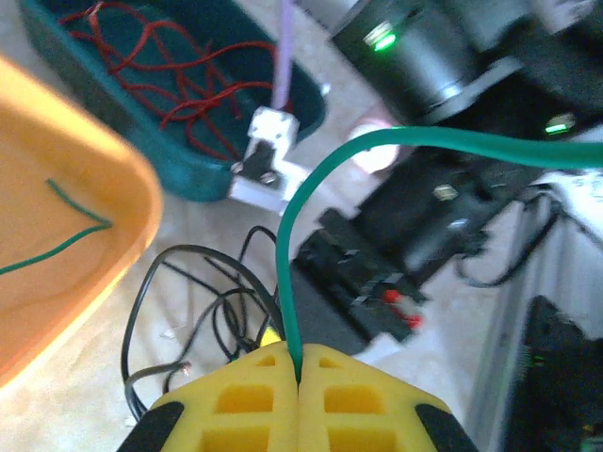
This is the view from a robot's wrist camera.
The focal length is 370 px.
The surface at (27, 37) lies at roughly 30 cm from the camera.
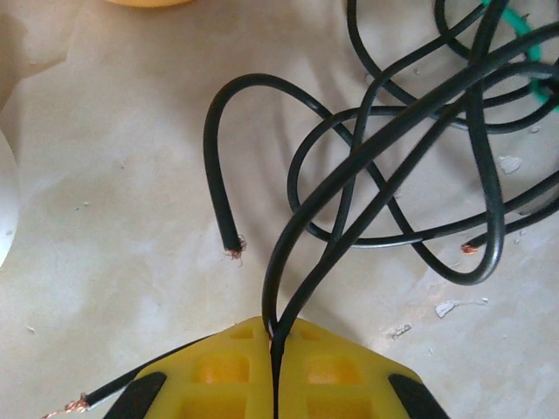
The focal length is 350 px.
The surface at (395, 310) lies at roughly 11 cm from the camera.
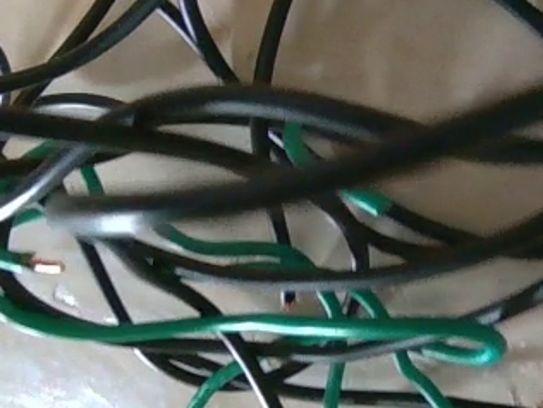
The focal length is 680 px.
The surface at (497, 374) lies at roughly 12 cm from the camera.
